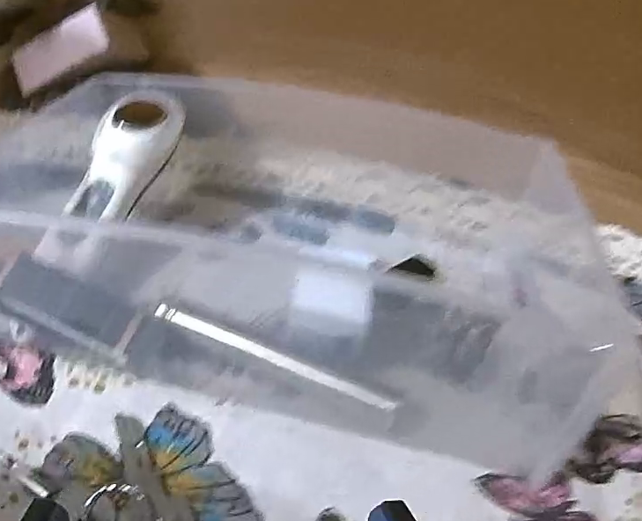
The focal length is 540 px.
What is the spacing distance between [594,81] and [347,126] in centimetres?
19.8

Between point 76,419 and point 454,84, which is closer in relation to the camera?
point 76,419

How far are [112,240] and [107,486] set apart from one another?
0.081 metres

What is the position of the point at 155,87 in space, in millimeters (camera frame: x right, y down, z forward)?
(-88, -101, 288)

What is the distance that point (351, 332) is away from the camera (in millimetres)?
162

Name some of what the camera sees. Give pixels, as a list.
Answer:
- clear plastic box (539, 358)

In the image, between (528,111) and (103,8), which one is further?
(528,111)

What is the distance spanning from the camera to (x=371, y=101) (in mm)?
276

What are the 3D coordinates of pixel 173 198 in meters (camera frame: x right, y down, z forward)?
(-0.086, -0.039, 0.316)

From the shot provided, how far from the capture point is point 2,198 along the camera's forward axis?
21.7 cm

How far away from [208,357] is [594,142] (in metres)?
0.334

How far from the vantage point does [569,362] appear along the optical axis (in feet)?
0.488

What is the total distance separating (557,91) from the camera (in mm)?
355

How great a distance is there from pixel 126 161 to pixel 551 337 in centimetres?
20.4

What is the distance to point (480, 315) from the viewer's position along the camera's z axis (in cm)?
14.7

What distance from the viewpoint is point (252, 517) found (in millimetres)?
158

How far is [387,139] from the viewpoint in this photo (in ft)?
0.987
